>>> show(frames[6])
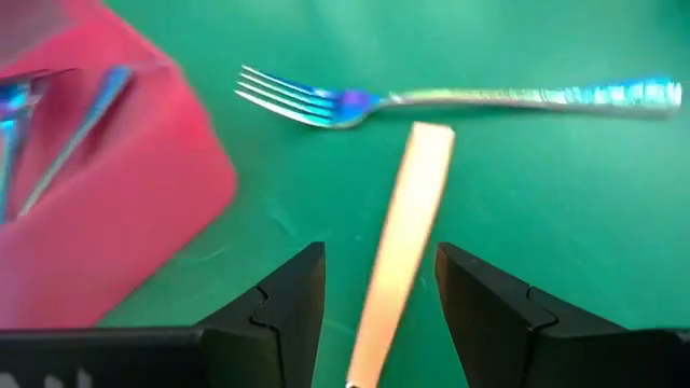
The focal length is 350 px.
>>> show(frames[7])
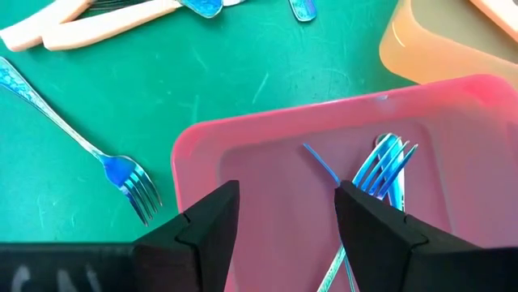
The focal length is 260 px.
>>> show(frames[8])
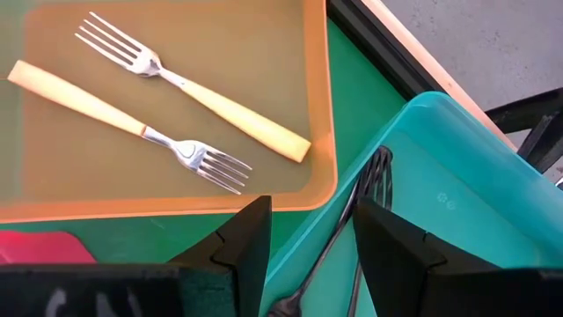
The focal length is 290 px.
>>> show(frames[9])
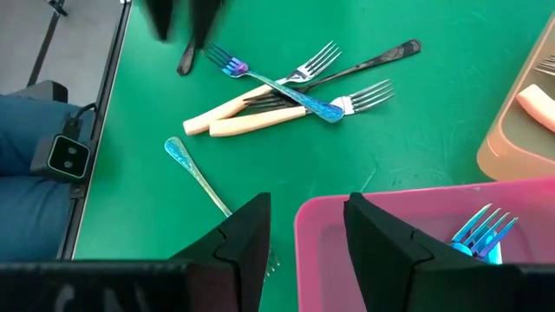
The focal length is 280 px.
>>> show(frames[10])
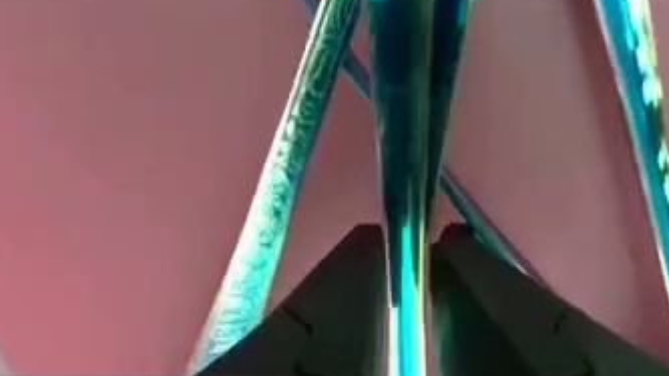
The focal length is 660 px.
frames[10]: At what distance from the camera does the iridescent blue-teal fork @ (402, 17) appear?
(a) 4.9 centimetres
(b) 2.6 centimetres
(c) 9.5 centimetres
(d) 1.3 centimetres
(c) 9.5 centimetres
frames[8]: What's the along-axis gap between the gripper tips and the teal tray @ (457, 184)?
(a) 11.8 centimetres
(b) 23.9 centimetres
(a) 11.8 centimetres
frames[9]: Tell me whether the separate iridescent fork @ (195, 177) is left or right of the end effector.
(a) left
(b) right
(a) left
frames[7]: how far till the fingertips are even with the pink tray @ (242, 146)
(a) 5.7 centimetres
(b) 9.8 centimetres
(b) 9.8 centimetres
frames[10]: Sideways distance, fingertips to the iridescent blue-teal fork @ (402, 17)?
left: 0.2 centimetres
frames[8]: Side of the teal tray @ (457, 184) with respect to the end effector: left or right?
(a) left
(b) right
(b) right
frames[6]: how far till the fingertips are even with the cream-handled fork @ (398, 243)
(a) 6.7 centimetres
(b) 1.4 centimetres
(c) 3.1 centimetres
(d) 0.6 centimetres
(c) 3.1 centimetres
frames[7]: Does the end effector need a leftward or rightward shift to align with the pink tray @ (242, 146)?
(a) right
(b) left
(b) left
